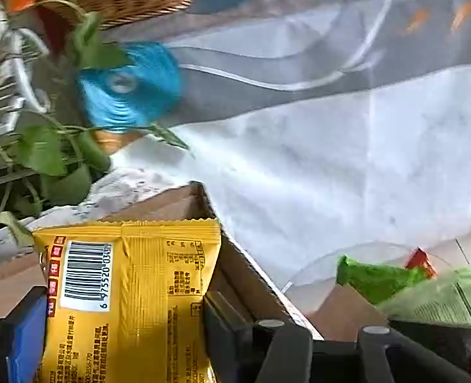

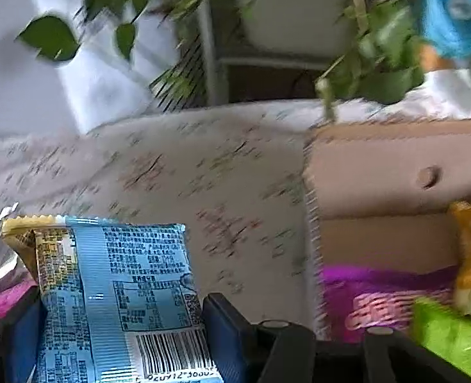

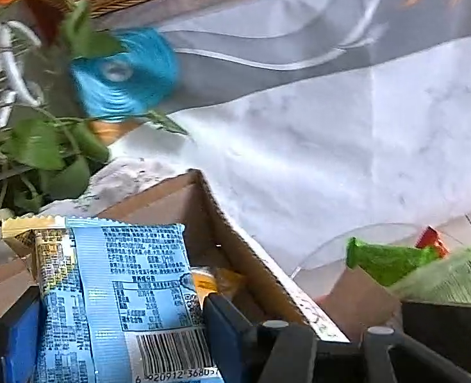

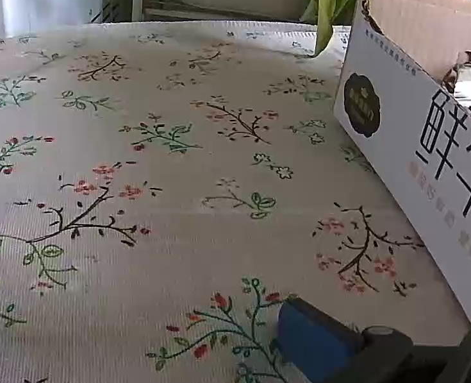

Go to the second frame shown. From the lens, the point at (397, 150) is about 315 mm away.
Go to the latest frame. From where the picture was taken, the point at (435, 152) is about 192 mm away.
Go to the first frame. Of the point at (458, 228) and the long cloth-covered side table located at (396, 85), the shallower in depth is the long cloth-covered side table located at (396, 85).
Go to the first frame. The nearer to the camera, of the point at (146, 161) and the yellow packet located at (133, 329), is the yellow packet located at (133, 329).
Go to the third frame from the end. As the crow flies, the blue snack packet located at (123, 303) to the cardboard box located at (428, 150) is 261 mm.
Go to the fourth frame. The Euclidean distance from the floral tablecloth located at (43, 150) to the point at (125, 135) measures 44 mm.
